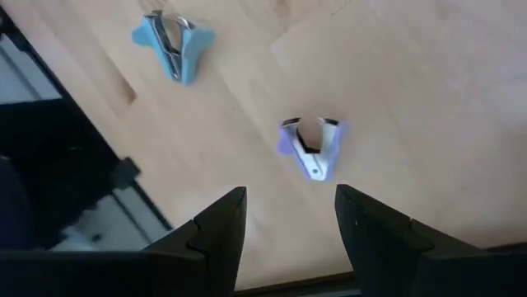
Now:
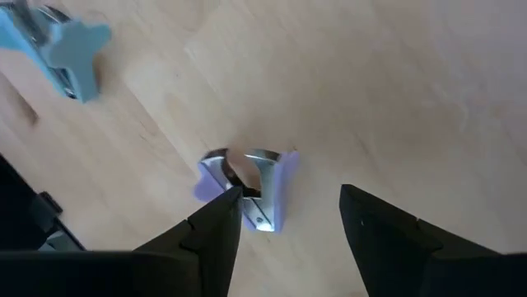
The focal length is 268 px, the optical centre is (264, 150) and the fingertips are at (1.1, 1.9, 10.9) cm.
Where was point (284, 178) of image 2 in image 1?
[338, 137]
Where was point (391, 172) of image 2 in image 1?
[410, 133]
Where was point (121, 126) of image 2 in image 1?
[209, 103]
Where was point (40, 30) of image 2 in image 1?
[164, 31]
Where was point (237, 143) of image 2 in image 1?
[300, 115]
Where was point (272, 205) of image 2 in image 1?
[327, 159]
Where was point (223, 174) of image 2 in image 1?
[296, 136]
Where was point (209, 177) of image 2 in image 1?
[286, 139]
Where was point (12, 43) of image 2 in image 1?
[146, 41]
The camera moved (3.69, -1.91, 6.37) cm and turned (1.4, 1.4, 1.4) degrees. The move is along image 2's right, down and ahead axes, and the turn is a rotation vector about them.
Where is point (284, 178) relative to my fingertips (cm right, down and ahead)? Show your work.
Match in image 1: (338, 137)
Lens distortion: small
Corrected for the turn = (338, 137) rotated by (-1.4, -1.4, -1.4) degrees = (331, 142)
Parallax in x = 331 - 284 = 47 px
Pixels from centre = 331 - 264 = 67 px
Depth = (focal length * move right - pixels from centre * move ahead) / parallax = (268 * 3.69 - 67 * 6.37) / 47 = (988.92 - 426.79) / 47 = 562.13 / 47 = 12.0 cm
Right of the camera = (x - centre x) * depth / focal length = (284 - 264) * 12.0 / 268 = 0.9 cm
Down from the camera = (y - centre y) * depth / focal length = (178 - 150) * 12.0 / 268 = 1.3 cm
Offset = (right, down, depth) - fingertips = (0.9, 1.3, 12.0) - (1.1, 1.9, 10.9) = (-0.2, -0.6, 1.1) cm
Between the fingers? maybe
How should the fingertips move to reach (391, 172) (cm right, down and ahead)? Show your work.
Match in image 1: (410, 133)
Lens distortion: small
Corrected for the turn = (410, 133) rotated by (-1.4, -1.4, -1.4) degrees = (401, 136)
Parallax in y = 136 - 172 = -36 px
Pixels from centre = 136 - 150 = -14 px
Depth = (focal length * move down - pixels from centre * move ahead) / parallax = (268 * (-1.91) - (-14) * 6.37) / (-36) = (-511.88 - (-89.18)) / (-36) = -422.7 / (-36) = 11.7 cm
Right of the camera = (x - centre x) * depth / focal length = (391 - 264) * 11.7 / 268 = 5.5 cm
Down from the camera = (y - centre y) * depth / focal length = (172 - 150) * 11.7 / 268 = 1.0 cm
Offset = (right, down, depth) - fingertips = (5.5, 1.0, 11.7) - (1.1, 1.9, 10.9) = (4.4, -0.9, 0.8) cm
Between the fingers? maybe
